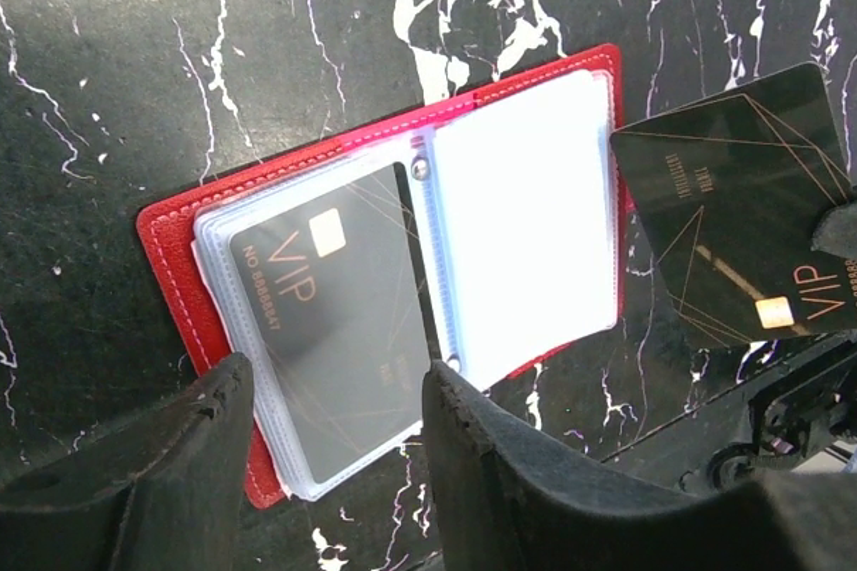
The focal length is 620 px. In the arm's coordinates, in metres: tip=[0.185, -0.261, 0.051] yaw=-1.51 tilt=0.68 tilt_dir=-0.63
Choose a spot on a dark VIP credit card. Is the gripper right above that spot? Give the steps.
Dark VIP credit card: at (329, 311)
Spot straight below the gripper: (301, 335)
Offset right in the image ≈ 0.008 m
Offset up in the image ≈ 0.006 m
Image right, in the arm's axes = (cos(yaw), sin(yaw)) = (cos(-1.51), sin(-1.51)) = (0.061, -0.998)
Image up, in the arm's axes = (-sin(yaw), cos(yaw)) = (0.998, 0.061)
Move = offset right · image right + offset up · image up = 0.008 · (0.061, -0.998) + 0.006 · (0.998, 0.061) = (0.006, -0.008) m
Goal = tip + move = (0.185, -0.261) + (0.006, -0.008) = (0.191, -0.269) m
Length of the move = √(0.006² + (-0.008)²) = 0.010 m
Lined up (within 0.02 m)? 0.010 < 0.02, so yes
